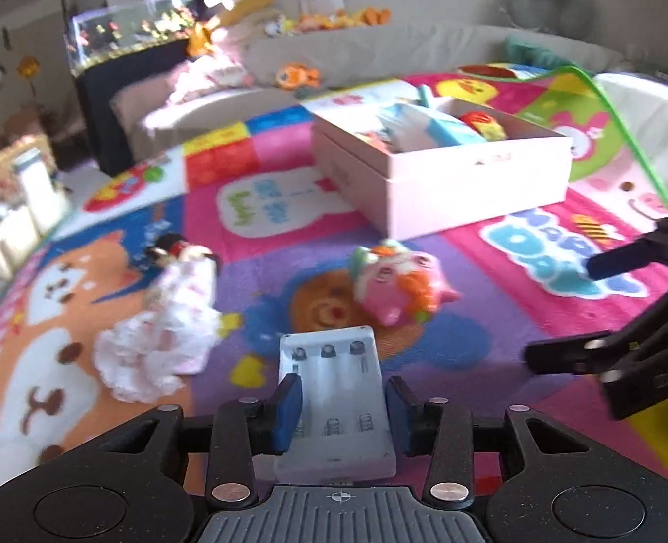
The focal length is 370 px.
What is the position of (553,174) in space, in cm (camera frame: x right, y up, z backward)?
(20.4, 9.3, -29.3)

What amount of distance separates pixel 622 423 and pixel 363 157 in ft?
0.824

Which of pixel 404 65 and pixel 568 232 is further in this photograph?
pixel 404 65

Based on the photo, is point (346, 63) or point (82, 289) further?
point (346, 63)

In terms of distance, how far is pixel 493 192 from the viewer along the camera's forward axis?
0.280m

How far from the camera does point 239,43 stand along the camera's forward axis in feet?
5.752

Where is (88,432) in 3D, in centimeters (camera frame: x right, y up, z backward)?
(-13.5, -8.5, -15.4)

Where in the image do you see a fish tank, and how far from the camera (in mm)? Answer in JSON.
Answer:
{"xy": [131, 33], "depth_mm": 1805}

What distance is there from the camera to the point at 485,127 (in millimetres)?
328

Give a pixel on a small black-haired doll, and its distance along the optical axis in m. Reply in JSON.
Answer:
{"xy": [175, 251], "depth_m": 0.251}

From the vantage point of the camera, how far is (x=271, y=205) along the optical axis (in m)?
0.352

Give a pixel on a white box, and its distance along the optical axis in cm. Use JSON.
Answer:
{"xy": [438, 167], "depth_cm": 25.2}

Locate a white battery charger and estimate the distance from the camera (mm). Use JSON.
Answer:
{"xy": [334, 389], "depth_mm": 138}

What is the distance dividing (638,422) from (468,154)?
8.37 inches

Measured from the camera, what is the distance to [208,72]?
1744 millimetres

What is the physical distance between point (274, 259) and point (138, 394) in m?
0.142

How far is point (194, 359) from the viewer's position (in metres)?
0.178

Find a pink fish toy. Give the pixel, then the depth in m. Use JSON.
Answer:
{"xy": [398, 285], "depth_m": 0.185}

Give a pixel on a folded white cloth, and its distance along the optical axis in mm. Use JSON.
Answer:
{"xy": [166, 335], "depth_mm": 159}

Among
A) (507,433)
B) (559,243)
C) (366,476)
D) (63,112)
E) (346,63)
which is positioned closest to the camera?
(507,433)

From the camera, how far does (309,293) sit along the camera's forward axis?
0.238 meters

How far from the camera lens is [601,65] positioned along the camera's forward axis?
2.438 feet

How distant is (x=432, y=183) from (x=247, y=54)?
6.443 ft
